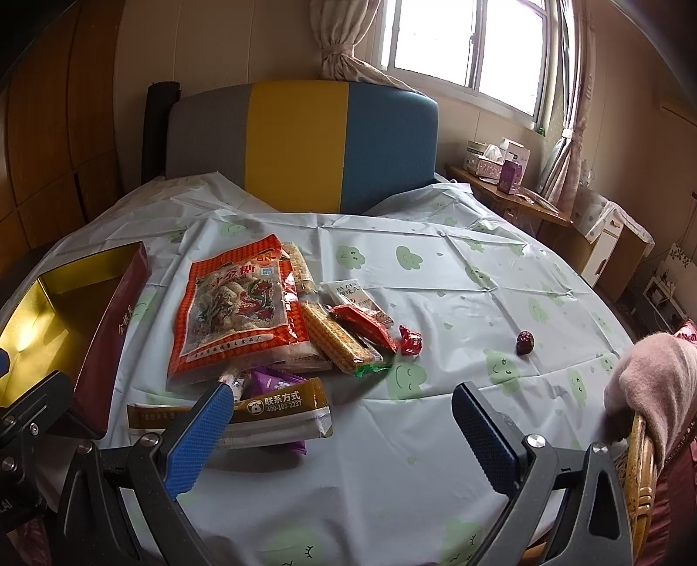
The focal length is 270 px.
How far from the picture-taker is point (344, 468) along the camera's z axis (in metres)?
0.174

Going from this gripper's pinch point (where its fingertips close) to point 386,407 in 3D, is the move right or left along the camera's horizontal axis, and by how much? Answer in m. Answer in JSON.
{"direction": "right", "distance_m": 0.037}

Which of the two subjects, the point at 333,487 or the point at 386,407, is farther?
the point at 386,407

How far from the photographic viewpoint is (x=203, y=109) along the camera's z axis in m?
0.748

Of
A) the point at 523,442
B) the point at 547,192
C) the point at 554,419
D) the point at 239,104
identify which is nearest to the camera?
the point at 523,442

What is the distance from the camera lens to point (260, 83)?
737 millimetres

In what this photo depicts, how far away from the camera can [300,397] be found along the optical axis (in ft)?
0.579

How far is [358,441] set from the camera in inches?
7.59

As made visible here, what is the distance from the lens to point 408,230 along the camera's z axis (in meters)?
0.502

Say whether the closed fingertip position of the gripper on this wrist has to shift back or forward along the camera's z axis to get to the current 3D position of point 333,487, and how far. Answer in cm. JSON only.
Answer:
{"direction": "forward", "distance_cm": 3.2}

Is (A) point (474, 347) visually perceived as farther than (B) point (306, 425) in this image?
Yes

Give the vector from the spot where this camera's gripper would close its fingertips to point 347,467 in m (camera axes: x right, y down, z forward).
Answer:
(0.003, 0.087, 0.046)

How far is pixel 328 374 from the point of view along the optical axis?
240 millimetres

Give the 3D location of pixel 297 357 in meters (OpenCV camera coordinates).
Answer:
(-0.039, 0.046, 0.226)

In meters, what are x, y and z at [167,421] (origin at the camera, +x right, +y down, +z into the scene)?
(-0.132, 0.089, 0.157)

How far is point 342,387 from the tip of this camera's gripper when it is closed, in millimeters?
109

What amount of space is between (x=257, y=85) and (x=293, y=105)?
18.3 cm

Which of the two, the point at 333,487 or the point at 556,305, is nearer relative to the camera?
the point at 333,487

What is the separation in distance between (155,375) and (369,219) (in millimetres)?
461

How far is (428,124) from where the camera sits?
85.5 centimetres

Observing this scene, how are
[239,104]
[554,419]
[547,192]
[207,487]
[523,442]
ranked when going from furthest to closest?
[547,192] → [239,104] → [554,419] → [207,487] → [523,442]

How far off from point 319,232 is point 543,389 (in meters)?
0.414

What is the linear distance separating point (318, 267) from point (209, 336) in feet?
0.617

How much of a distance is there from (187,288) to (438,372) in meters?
0.314

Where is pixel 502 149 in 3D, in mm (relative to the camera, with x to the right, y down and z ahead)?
(776, -749, 970)

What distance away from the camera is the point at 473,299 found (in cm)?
35.9

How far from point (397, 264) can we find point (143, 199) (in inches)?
30.79
